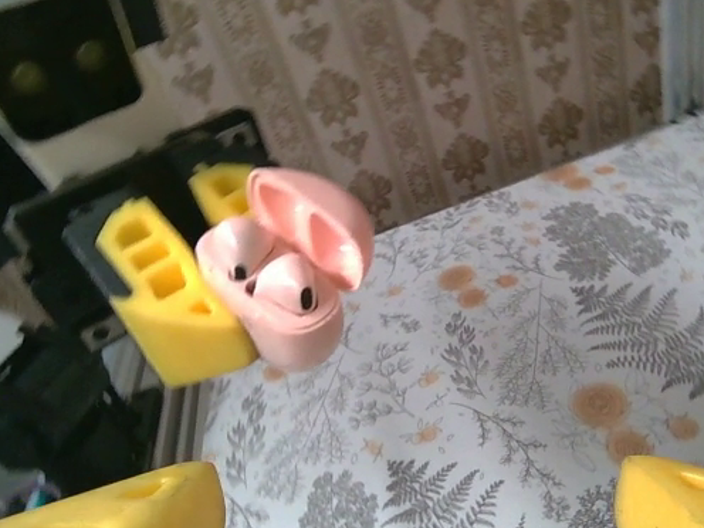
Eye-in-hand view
Looking at the gripper, you'd find the small glossy salmon-pink earbud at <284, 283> off to the left in this shot.
Given the location of the charging case at <312, 219>, the move that brings the small glossy salmon-pink earbud at <284, 283> there in camera terms is 6 millimeters to the right, 16 millimeters up and 8 millimeters forward.
